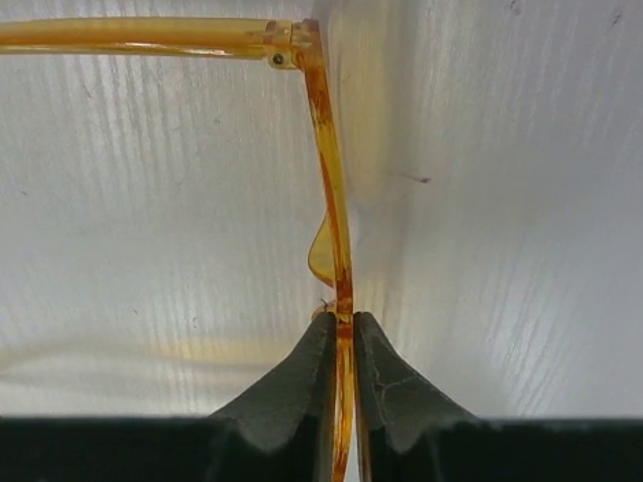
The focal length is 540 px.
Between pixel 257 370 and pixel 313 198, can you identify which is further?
pixel 257 370

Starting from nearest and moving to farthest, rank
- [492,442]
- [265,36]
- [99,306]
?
[492,442]
[265,36]
[99,306]

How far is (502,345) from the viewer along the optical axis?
0.194 m

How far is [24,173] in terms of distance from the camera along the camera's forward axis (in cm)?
15.7

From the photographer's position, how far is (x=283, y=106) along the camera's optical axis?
144mm

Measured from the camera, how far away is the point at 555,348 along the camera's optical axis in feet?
0.638

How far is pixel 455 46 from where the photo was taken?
0.438 feet

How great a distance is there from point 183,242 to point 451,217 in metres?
0.083

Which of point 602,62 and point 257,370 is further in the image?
point 257,370

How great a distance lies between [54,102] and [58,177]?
23mm

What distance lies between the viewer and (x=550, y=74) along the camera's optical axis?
13.7 centimetres

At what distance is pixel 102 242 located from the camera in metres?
0.170

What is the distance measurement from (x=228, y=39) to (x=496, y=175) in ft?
0.268

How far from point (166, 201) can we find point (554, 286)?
0.128m

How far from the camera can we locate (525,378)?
0.672 ft

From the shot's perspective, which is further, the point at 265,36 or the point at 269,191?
the point at 269,191

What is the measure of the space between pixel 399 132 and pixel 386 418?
9.0 centimetres

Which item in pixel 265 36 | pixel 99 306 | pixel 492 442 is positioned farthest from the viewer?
pixel 99 306

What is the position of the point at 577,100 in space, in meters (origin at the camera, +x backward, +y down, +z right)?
(-0.141, -0.038, 0.069)

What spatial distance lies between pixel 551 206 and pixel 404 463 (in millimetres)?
135

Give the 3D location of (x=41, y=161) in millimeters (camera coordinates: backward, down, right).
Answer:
(-154, -22, -78)

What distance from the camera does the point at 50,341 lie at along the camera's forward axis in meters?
0.195

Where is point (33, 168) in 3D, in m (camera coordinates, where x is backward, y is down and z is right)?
(-0.155, -0.020, -0.081)
